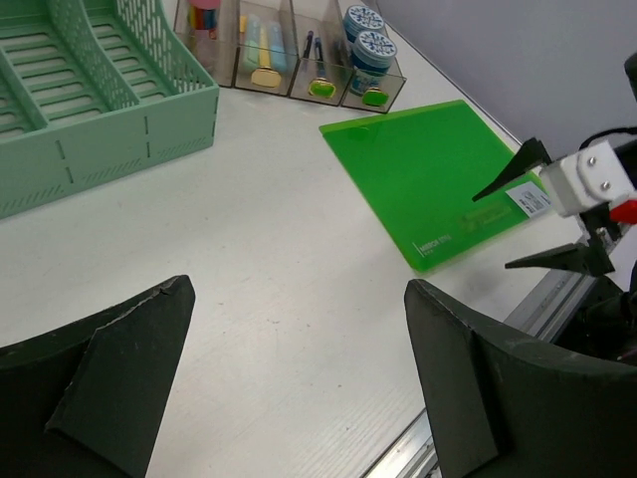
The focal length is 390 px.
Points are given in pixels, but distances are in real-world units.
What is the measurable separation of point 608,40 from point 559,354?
716mm

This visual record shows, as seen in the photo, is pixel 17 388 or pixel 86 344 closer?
pixel 17 388

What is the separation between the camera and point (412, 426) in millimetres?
376

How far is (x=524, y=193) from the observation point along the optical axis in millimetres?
589

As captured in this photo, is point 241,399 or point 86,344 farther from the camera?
point 241,399

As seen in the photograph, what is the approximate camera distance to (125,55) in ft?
1.655

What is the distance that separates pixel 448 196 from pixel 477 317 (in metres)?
0.479

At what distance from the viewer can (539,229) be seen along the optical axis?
0.576 metres

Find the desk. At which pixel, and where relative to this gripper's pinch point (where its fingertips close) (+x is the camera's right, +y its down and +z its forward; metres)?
(300, 340), offset (-0.005, 0.079, 0.238)

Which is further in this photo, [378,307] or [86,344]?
[378,307]

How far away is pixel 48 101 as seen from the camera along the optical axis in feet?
1.437

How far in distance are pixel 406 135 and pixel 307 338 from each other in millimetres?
360

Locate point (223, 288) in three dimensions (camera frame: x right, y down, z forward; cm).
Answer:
(-8.8, 4.5, 39.2)

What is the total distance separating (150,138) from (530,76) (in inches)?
24.96

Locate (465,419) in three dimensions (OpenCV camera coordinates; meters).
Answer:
(0.036, 0.042, 0.091)

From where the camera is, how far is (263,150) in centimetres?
49.9

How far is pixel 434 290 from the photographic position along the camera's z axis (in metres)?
0.125

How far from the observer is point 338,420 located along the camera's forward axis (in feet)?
1.178
